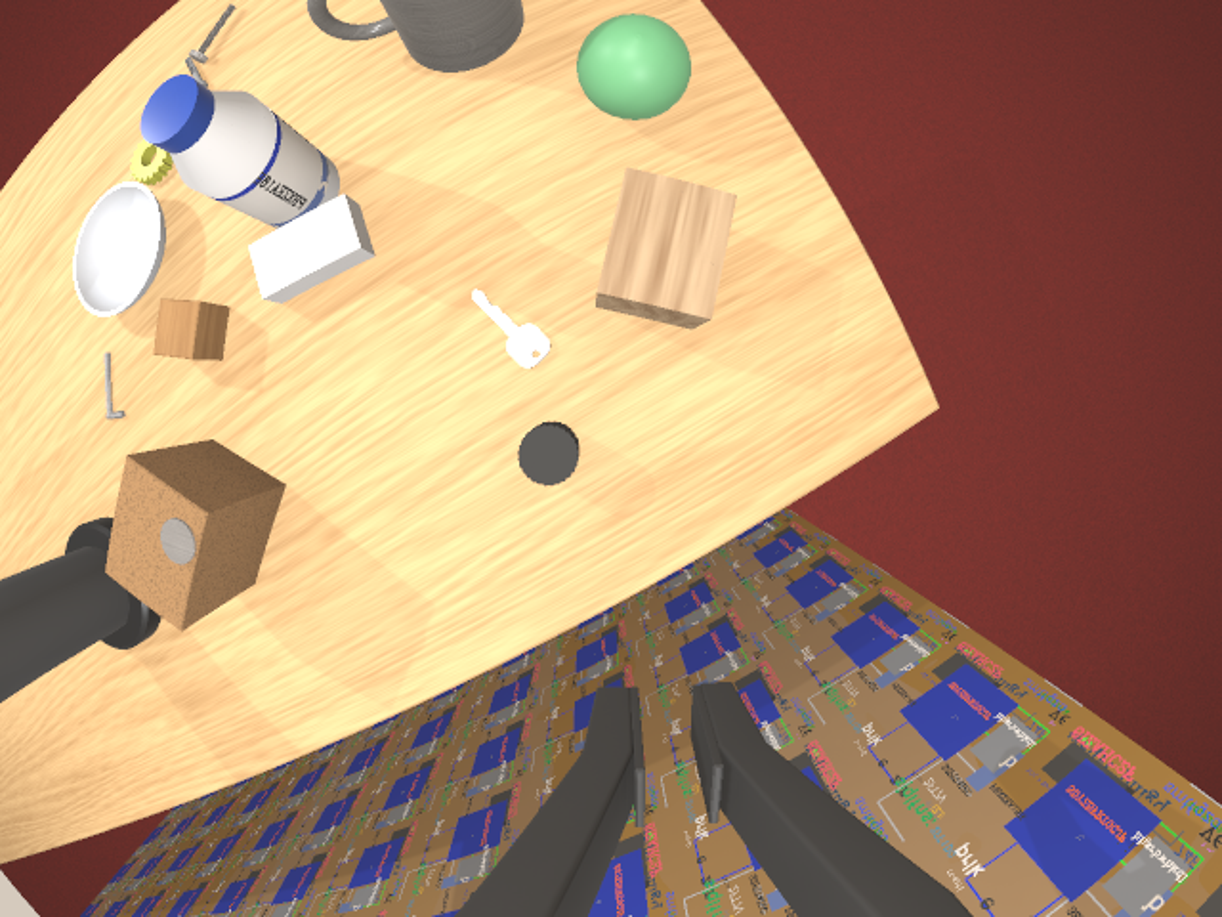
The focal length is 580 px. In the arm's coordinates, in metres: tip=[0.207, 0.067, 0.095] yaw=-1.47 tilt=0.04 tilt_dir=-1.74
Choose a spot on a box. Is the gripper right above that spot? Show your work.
Box: at (214, 514)
Spot straight below the gripper: (621, 522)
Gap right in the image ≈ -0.187 m
Gap up in the image ≈ 0.023 m
Image right, in the arm's axes = (cos(yaw), sin(yaw)) = (cos(-1.47), sin(-1.47)) = (0.101, -0.995)
Image up, in the arm's axes = (-sin(yaw), cos(yaw)) = (0.995, 0.101)
Move = gap right · image right + gap up · image up = -0.187 · (0.101, -0.995) + 0.023 · (0.995, 0.101) = (0.004, 0.188) m
Target = tip + move = (0.207, 0.067) + (0.004, 0.188) = (0.211, 0.255) m
Length of the move = √(0.004² + 0.188²) = 0.188 m
Lined up (within 0.02 m)? 0.188 ≥ 0.02, so no
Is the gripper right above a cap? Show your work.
Cap: at (548, 453)
Spot straight below the gripper: (621, 522)
Gap right in the image ≈ -0.034 m
Gap up in the image ≈ 0.041 m
Image right, in the arm's axes = (cos(yaw), sin(yaw)) = (cos(-1.47), sin(-1.47)) = (0.101, -0.995)
Image up, in the arm's axes = (-sin(yaw), cos(yaw)) = (0.995, 0.101)
Move = gap right · image right + gap up · image up = -0.034 · (0.101, -0.995) + 0.041 · (0.995, 0.101) = (0.037, 0.038) m
Target = tip + move = (0.207, 0.067) + (0.037, 0.038) = (0.244, 0.105) m
Length of the move = √(0.037² + 0.038²) = 0.053 m
Lined up (within 0.02 m)? 0.053 ≥ 0.02, so no
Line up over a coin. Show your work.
Coin: at (178, 541)
Spot straight below the gripper: (621, 522)
Gap right in the image ≈ -0.205 m
Gap up in the image ≈ 0.012 m (measured parallel to the ground, though from here the point appears below the landing spot)
Image right, in the arm's axes = (cos(yaw), sin(yaw)) = (cos(-1.47), sin(-1.47)) = (0.101, -0.995)
Image up, in the arm's axes = (-sin(yaw), cos(yaw)) = (0.995, 0.101)
Move = gap right · image right + gap up · image up = -0.205 · (0.101, -0.995) + 0.012 · (0.995, 0.101) = (-0.009, 0.205) m
Target = tip + move = (0.207, 0.067) + (-0.009, 0.205) = (0.198, 0.272) m
Length of the move = √((-0.009)² + 0.205²) = 0.205 m
Lined up already (within 0.02 m)? 0.205 ≥ 0.02, so no
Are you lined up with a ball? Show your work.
Ball: at (634, 67)
Spot straight below the gripper: (621, 522)
Gap right in the image ≈ 0.009 m
Gap up in the image ≈ 0.217 m
Image right, in the arm's axes = (cos(yaw), sin(yaw)) = (cos(-1.47), sin(-1.47)) = (0.101, -0.995)
Image up, in the arm's axes = (-sin(yaw), cos(yaw)) = (0.995, 0.101)
Move = gap right · image right + gap up · image up = 0.009 · (0.101, -0.995) + 0.217 · (0.995, 0.101) = (0.217, 0.013) m
Target = tip + move = (0.207, 0.067) + (0.217, 0.013) = (0.424, 0.080) m
Length of the move = √(0.217² + 0.013²) = 0.217 m
Lined up (within 0.02 m)? 0.217 ≥ 0.02, so no
